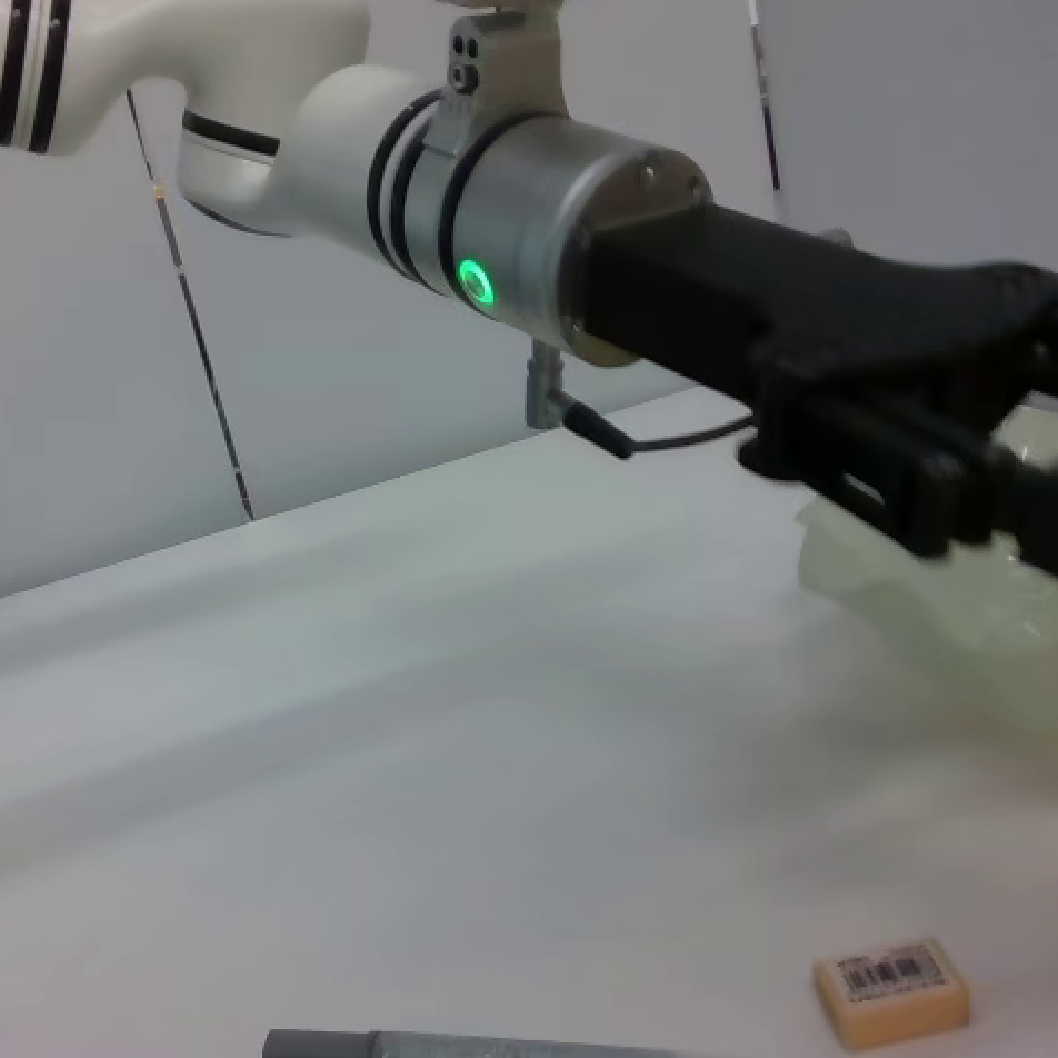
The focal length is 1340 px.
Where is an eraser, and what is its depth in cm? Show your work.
Location: (890, 992)
Opposite edges: (823, 1009), (963, 981)
Span in pixels = sqrt((963 - 823)^2 + (1009 - 981)^2) = 143 px
Real span: about 3.3 cm
Depth = focal length * real span / span in pixels = 1340 * 3.3 / 143 = 30.9 cm
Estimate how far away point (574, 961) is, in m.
0.379
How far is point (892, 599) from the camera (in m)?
0.502
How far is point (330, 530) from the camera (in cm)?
81.8
